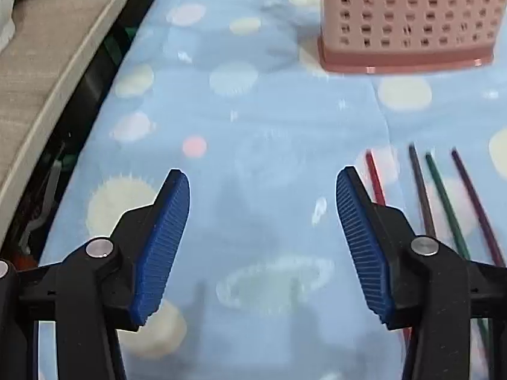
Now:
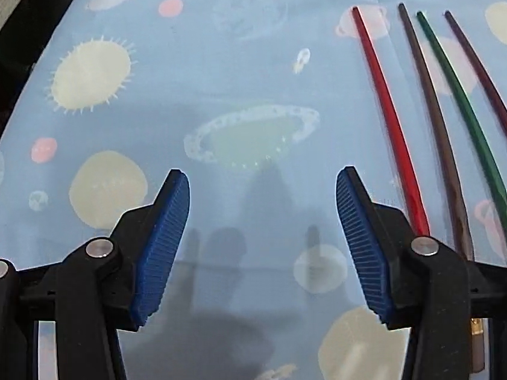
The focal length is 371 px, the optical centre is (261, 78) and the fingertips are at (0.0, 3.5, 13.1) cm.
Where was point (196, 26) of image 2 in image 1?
[220, 171]
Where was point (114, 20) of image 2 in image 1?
[140, 155]
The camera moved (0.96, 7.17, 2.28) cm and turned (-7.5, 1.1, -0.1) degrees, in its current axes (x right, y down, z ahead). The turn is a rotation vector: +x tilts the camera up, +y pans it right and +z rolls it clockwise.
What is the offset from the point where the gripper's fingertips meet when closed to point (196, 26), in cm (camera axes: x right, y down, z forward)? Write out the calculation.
In image 1: (220, 171)
Lens distortion: small
Corrected for the turn = (220, 171) rotated by (7.5, -1.1, 0.1) degrees = (214, 121)
Shift in y = 121 − 26 = 95 px
Pixels from centre = 121 − 78 = 43 px
Depth = (focal length × move down − pixels from centre × move ahead) ÷ shift = (371 × 7.17 − 43 × 2.28) ÷ 95 = (2660.07 − 98.04) ÷ 95 = 2562.03 ÷ 95 = 27.0 cm
Right of the camera = (x − centre x) × depth ÷ focal length = (196 − 261) × 27.0 ÷ 371 = -4.7 cm
Down from the camera = (y − centre y) × depth ÷ focal length = (26 − 78) × 27.0 ÷ 371 = -3.8 cm
From the fingertips = (right, down, depth) − fingertips = (-4.7, -3.8, 27.0) − (0.0, 3.5, 13.1) = (-4.7, -7.3, 13.9) cm
Is that point where the fingertips would close? no
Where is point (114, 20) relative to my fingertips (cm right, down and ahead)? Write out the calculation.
In image 1: (140, 155)
Lens distortion: too large to triangulate
Depth ≈ 27.8 cm
Right of the camera ≈ -11.7 cm
Down from the camera ≈ -4.6 cm
From the fingertips = (right, down, depth) − fingertips = (-11.7, -4.6, 27.8) − (0.0, 3.5, 13.1) = (-11.7, -8.1, 14.7) cm
Is that point where the fingertips would close? no
